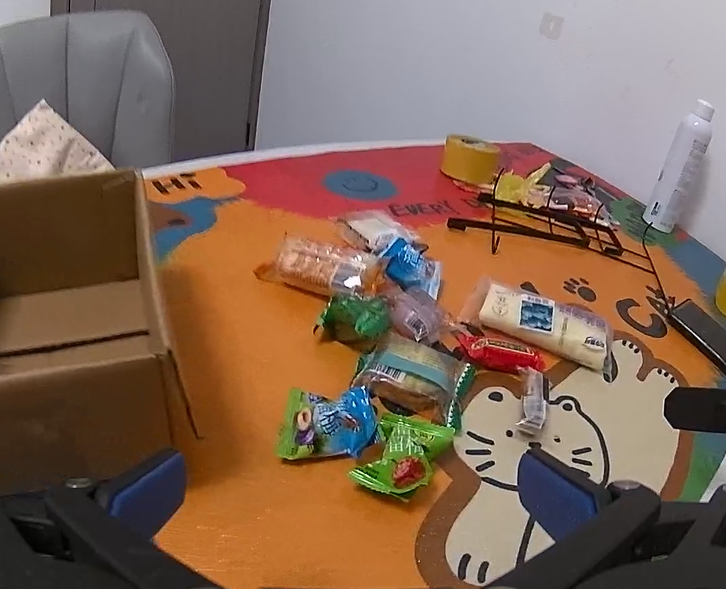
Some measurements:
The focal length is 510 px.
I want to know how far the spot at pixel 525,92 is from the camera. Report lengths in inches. 40.6 inches or so.
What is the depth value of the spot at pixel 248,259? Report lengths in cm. Around 44.5 centimetres.
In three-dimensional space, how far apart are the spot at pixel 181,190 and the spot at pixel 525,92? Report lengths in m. Roughly 0.821 metres.
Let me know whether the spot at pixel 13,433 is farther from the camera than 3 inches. Yes
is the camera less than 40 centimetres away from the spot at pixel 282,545 Yes
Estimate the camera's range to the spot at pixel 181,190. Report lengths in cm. It's 54.1 centimetres away.
